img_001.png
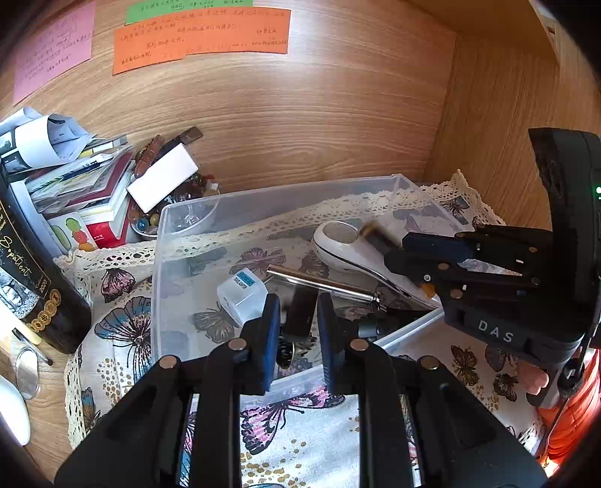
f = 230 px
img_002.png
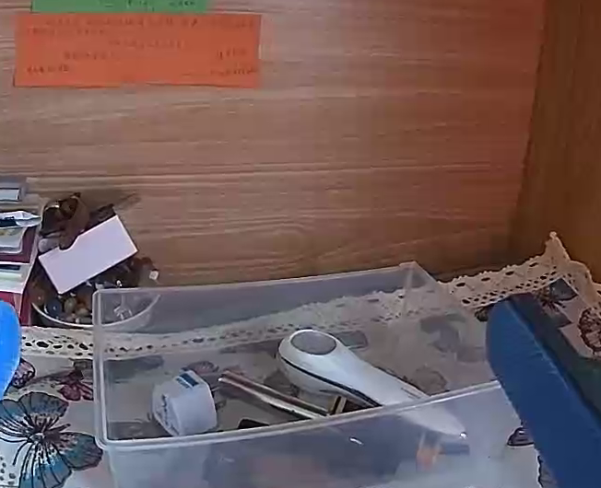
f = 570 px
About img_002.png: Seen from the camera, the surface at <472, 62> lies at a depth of 21 inches.
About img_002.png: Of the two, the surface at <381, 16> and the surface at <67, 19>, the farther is the surface at <381, 16>.
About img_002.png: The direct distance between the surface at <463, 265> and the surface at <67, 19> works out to 19 inches.
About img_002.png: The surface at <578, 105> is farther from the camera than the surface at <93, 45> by 4 inches.
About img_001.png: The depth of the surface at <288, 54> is 8 inches.
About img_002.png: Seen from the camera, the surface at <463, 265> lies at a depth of 25 inches.
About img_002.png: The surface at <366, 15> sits 19 inches from the camera.
